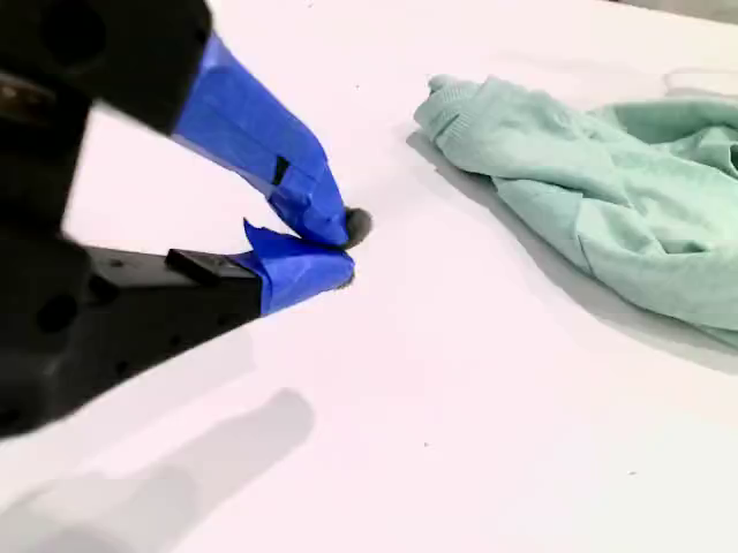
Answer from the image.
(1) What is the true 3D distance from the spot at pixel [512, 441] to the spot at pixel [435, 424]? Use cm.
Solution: Best guess: 2.2 cm.
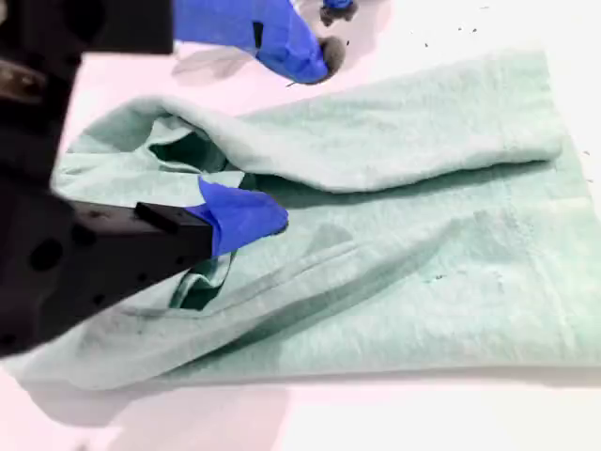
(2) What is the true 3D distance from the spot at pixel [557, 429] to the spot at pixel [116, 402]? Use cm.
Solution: Best guess: 15.7 cm.
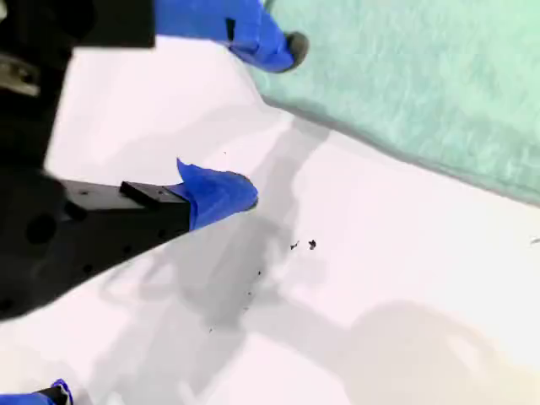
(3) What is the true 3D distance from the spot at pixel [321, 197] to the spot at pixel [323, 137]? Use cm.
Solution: Best guess: 3.0 cm.
